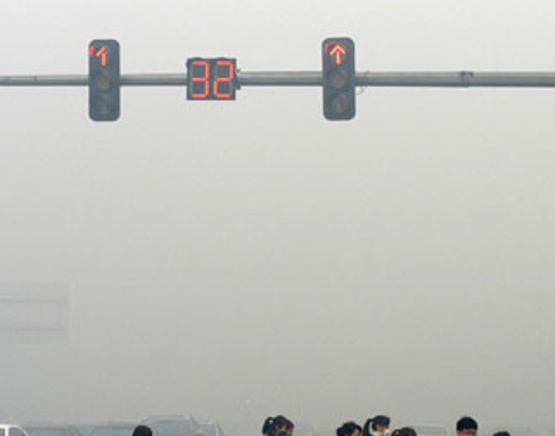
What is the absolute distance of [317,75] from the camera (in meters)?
26.5

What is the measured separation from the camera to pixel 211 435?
61222 millimetres

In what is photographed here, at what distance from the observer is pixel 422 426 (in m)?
64.4

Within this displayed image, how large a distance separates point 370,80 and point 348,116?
0.56 m

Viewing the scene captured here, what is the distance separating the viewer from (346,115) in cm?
2623

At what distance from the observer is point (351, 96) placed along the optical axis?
86.1ft

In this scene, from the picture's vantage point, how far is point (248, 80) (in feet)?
87.4

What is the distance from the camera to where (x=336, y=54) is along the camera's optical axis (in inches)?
1033

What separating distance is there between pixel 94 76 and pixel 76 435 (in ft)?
84.6

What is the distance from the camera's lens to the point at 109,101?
88.2ft

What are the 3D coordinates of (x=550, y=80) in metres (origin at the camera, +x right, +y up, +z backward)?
(3.41, 1.72, -25.89)

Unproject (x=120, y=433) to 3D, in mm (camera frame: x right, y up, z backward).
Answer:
(-4146, -5671, -54546)

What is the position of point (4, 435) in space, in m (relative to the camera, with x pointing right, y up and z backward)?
(-6.06, -4.81, -45.93)

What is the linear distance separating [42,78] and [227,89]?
2.70 m

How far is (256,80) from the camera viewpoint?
1047 inches
